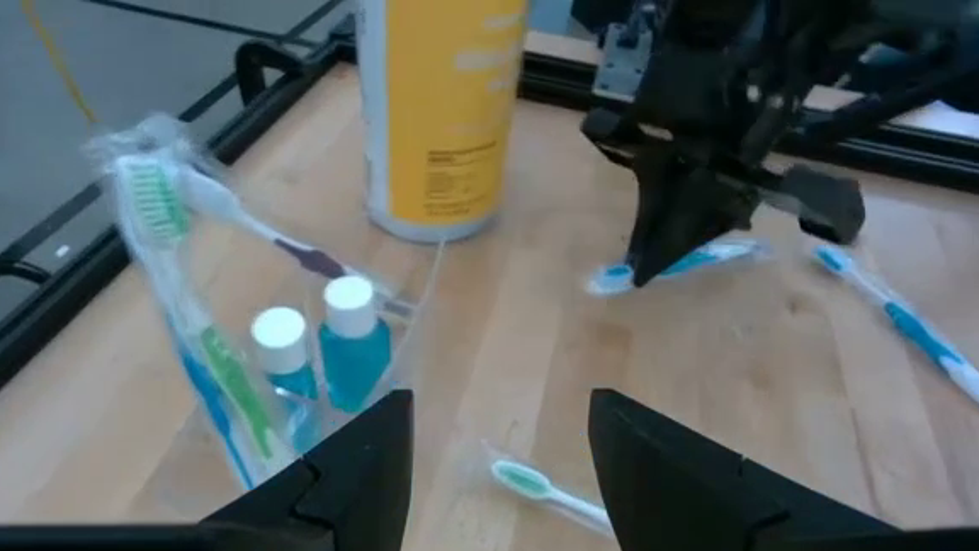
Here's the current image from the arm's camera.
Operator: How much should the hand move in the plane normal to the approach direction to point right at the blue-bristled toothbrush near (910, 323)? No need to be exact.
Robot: 12 inches to the right / 3 inches down
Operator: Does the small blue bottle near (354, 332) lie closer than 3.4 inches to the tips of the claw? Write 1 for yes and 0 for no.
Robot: 0
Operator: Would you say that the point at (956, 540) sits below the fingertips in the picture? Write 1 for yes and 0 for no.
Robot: 1
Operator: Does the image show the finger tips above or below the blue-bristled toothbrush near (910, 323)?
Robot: Below
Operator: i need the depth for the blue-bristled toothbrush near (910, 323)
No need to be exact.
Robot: About 15 inches
